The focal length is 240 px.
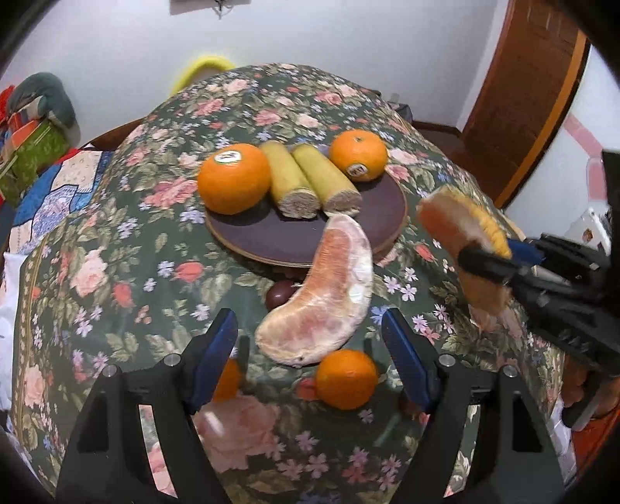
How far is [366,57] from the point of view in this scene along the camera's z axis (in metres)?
1.111

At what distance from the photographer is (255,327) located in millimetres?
155

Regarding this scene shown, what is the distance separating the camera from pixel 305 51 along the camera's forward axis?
1008mm

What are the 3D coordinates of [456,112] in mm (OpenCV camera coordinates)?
(1362, -1281, 1640)

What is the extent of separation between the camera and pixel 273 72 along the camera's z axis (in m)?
0.443

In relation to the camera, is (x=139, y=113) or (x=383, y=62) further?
(x=383, y=62)

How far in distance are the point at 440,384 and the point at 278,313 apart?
10.7 centimetres

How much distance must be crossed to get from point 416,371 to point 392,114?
0.533m

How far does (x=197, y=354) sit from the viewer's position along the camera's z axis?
74mm

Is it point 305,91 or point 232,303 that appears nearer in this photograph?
point 232,303

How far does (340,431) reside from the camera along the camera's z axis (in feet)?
0.372

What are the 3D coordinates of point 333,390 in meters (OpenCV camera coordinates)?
(0.012, 0.076, 0.112)

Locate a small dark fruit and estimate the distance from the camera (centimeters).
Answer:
[280, 292], 16.0 centimeters

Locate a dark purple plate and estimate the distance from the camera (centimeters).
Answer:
(271, 240), 19.1 centimeters

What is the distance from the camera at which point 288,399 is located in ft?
0.414

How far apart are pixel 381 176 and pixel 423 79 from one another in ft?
5.863

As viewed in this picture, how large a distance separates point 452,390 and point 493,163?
87.54 inches

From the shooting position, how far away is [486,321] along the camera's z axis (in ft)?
0.536
